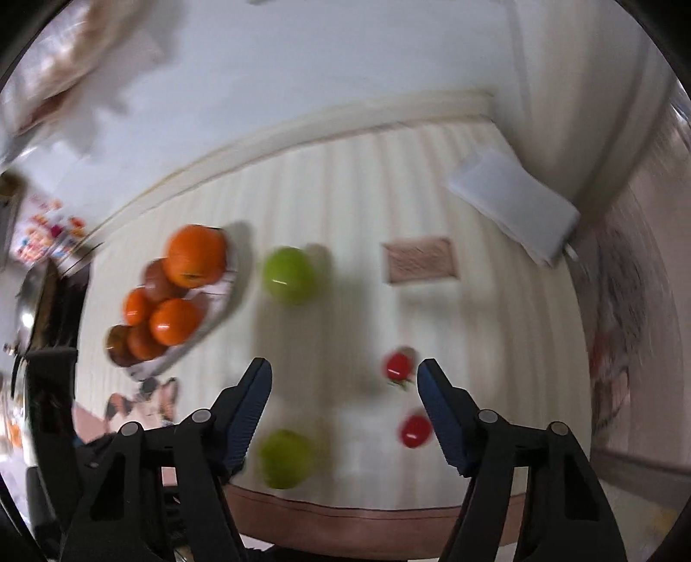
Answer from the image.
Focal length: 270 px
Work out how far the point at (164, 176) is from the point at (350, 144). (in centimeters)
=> 37.1 cm
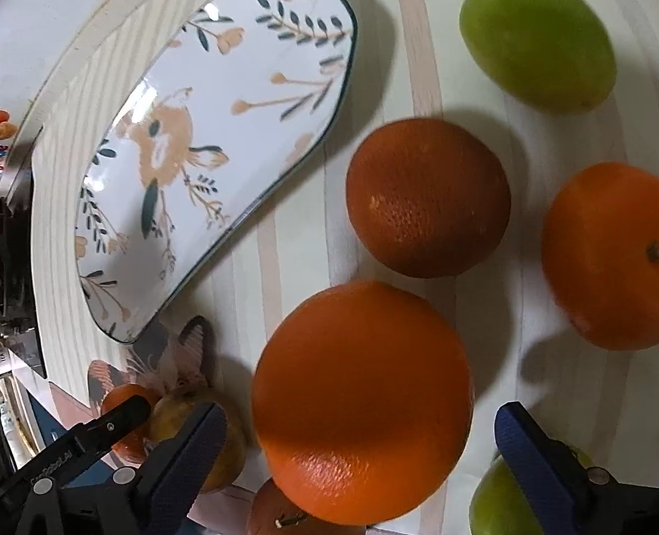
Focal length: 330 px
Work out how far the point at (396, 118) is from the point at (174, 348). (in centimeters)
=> 20.0 cm
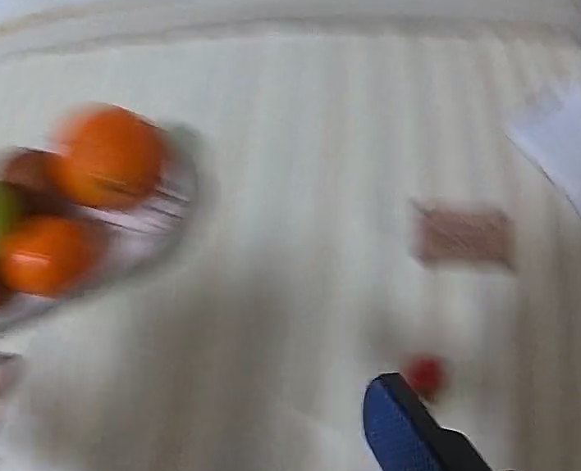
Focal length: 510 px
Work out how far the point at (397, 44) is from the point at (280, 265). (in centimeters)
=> 25.5 cm
